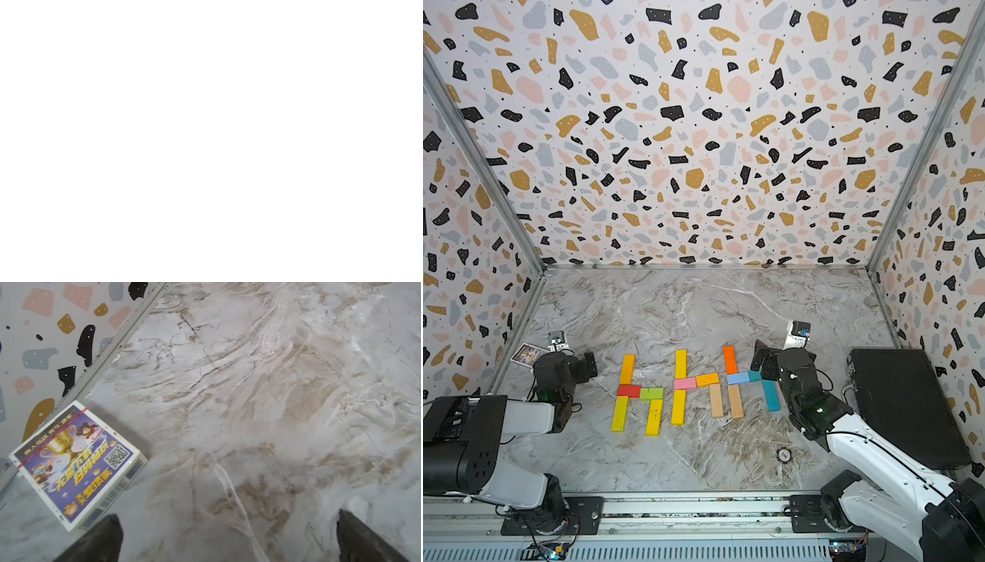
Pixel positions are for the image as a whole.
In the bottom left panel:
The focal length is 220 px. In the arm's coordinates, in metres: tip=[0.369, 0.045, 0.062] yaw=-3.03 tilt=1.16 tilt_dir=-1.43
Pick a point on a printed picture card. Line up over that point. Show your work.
Printed picture card: pixel (75, 464)
Going straight down, the gripper lands at: (234, 544)
Error right in the picture ~ -0.116 m
Error up in the picture ~ 0.047 m
Picture right, in the arm's axes = (cos(yaw), sin(yaw)) = (cos(-3.03), sin(-3.03)) = (-0.994, -0.111)
Picture up, in the arm's axes = (-sin(yaw), cos(yaw)) = (0.111, -0.994)
Move = error right * picture right + error up * picture up = -0.116 * (-0.994, -0.111) + 0.047 * (0.111, -0.994) = (0.121, -0.034) m
New position = tip + move = (0.369, 0.045) + (0.121, -0.034) = (0.490, 0.011) m
Distance to move = sqrt(0.121**2 + (-0.034)**2) = 0.126 m
Lined up to begin with (within 0.02 m)? 0.126 >= 0.02, so no
